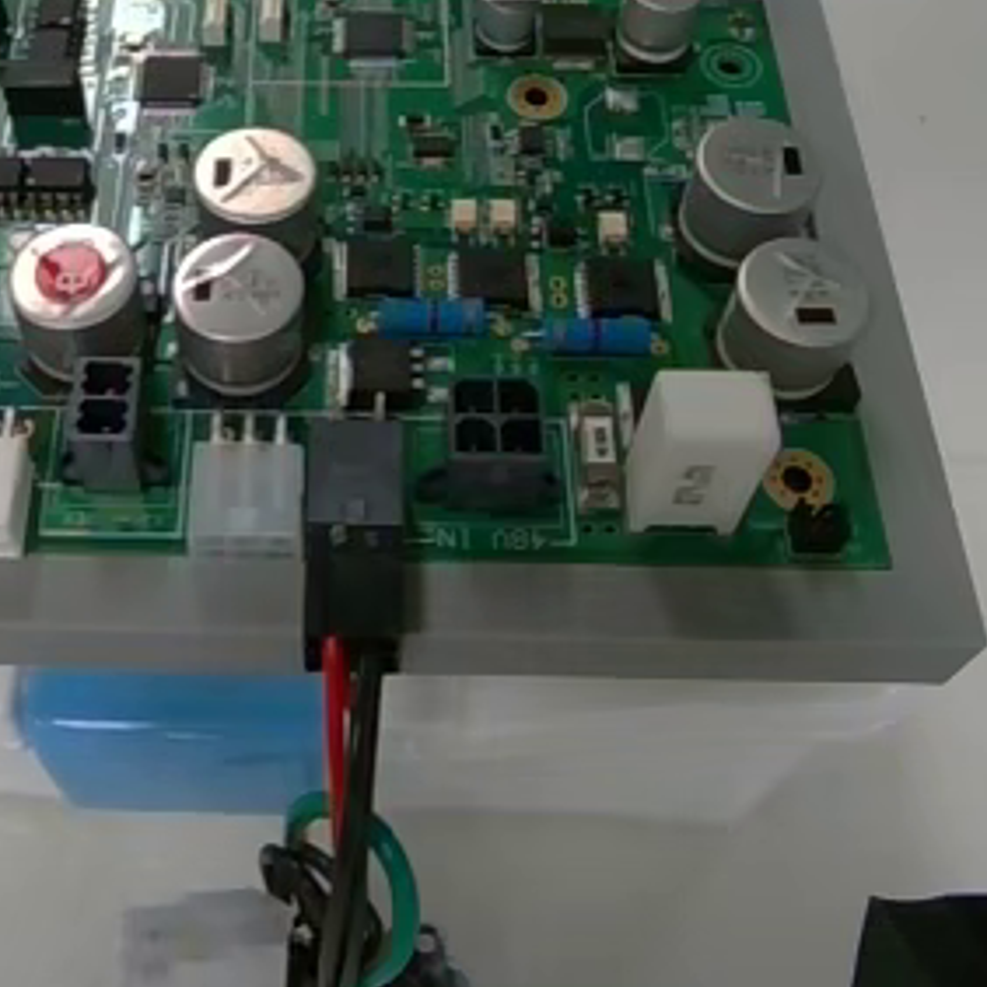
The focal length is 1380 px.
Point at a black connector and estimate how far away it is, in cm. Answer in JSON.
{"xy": [355, 484], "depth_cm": 17.0}
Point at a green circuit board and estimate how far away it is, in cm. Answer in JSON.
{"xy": [565, 173], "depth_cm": 21.5}
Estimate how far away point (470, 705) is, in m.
0.214
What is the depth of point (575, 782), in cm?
29.1
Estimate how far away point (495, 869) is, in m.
0.305
